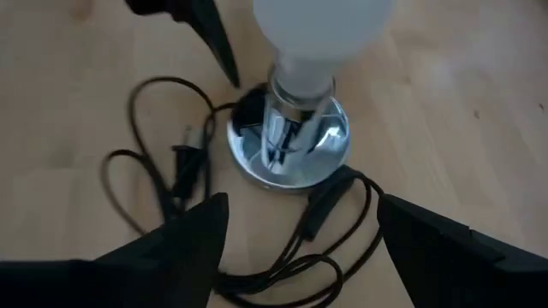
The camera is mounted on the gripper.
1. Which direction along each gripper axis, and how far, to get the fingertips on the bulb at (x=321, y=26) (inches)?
0.2 to the right, 2.5 up, 0.3 forward
